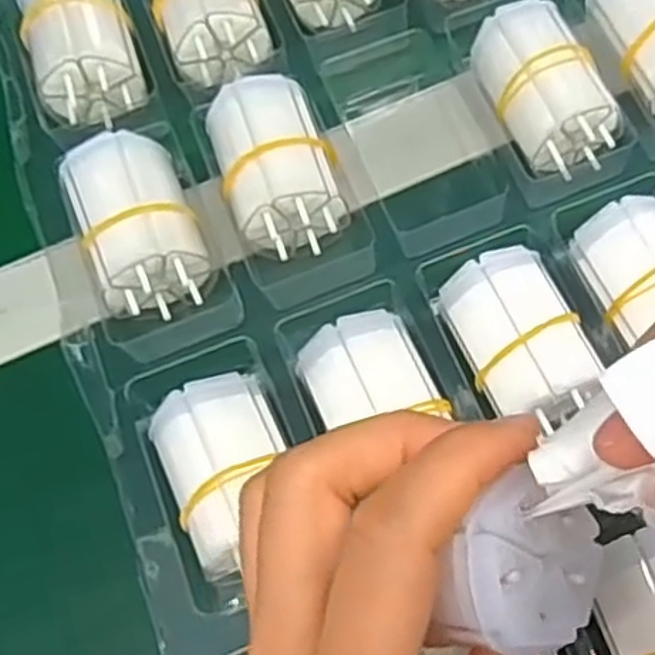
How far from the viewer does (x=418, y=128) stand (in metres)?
0.369

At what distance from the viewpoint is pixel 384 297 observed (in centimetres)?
31.5

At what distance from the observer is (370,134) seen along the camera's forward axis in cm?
37.1

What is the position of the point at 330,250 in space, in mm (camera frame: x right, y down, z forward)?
(3, -28, 336)

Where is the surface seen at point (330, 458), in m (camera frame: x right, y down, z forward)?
(0.001, 0.028, 0.188)

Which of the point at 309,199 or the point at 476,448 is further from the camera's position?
the point at 309,199

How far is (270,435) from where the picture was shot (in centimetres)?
28.8

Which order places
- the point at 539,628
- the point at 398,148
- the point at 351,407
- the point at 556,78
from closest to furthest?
the point at 539,628 → the point at 351,407 → the point at 556,78 → the point at 398,148

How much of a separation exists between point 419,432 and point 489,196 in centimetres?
17.2

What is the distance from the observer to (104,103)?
38.0 centimetres

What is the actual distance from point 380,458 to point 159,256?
0.151 meters

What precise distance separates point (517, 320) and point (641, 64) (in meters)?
0.121

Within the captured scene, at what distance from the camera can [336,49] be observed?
1.243ft

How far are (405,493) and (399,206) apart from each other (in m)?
0.200

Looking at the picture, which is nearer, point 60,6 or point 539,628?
point 539,628

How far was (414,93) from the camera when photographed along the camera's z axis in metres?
0.376

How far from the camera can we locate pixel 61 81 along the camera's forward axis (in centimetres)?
36.8

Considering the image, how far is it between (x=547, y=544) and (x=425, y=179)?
0.205 meters

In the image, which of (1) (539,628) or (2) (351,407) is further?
(2) (351,407)

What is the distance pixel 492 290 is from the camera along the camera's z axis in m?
0.286

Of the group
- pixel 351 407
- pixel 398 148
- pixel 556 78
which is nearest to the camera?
pixel 351 407

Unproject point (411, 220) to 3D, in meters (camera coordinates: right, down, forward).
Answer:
(0.034, -0.041, 0.345)
